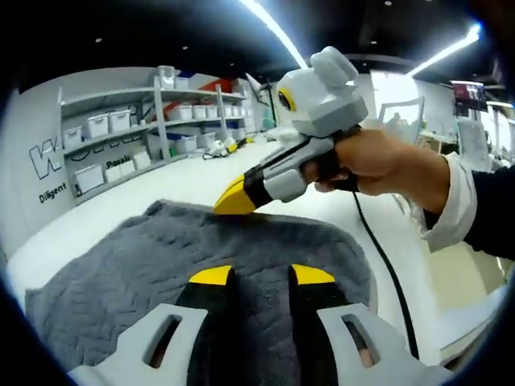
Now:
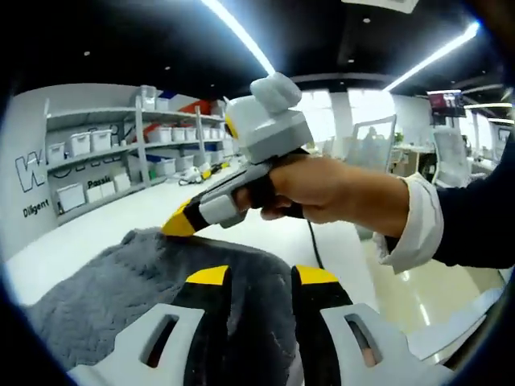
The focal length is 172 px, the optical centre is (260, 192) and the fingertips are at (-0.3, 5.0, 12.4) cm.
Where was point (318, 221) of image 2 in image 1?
[373, 193]
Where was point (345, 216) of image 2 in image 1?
[397, 188]
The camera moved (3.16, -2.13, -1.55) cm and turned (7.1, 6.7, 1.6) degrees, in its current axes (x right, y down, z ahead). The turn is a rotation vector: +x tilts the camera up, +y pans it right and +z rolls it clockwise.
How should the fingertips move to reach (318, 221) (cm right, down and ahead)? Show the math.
Match in image 1: (373, 193)
Lens distortion: too large to triangulate
Depth by eye ≈ 15.6 cm
Right of the camera ≈ 5.5 cm
Down from the camera ≈ 2.8 cm
From the fingertips = (right, down, depth) − fingertips = (5.5, 2.8, 15.6) − (-0.3, 5.0, 12.4) = (5.8, -2.2, 3.2) cm
Would closing now pinch that exact spot? no
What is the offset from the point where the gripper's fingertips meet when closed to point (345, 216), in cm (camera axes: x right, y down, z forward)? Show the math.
Match in image 1: (397, 188)
Lens distortion: too large to triangulate
Depth by eye ≈ 13.9 cm
Right of the camera ≈ 7.6 cm
Down from the camera ≈ 2.2 cm
From the fingertips = (right, down, depth) − fingertips = (7.6, 2.2, 13.9) − (-0.3, 5.0, 12.4) = (7.9, -2.8, 1.5) cm
Would closing now pinch that exact spot? no
